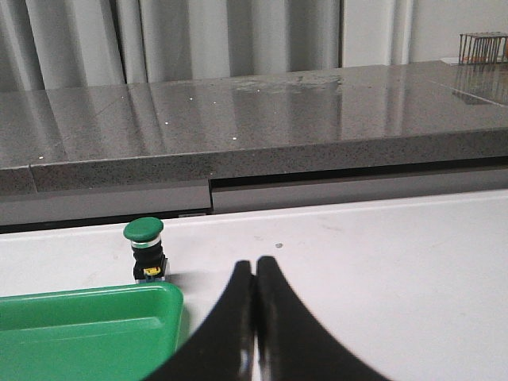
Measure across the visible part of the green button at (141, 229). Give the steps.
Actual size: about 3.7 cm
Edges: (124, 229), (162, 229)
Size in the image = 162 - 124 = 38 px
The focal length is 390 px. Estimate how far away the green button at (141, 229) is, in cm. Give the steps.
Depth = focal length * actual size / size in the image = 390 * 3.7 / 38 = 38.0 cm
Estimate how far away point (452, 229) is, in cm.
48.9
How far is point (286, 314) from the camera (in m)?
0.082
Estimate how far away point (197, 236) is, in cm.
51.2
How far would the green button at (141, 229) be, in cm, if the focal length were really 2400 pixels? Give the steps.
Depth = focal length * actual size / size in the image = 2400 * 3.7 / 38 = 233.7 cm
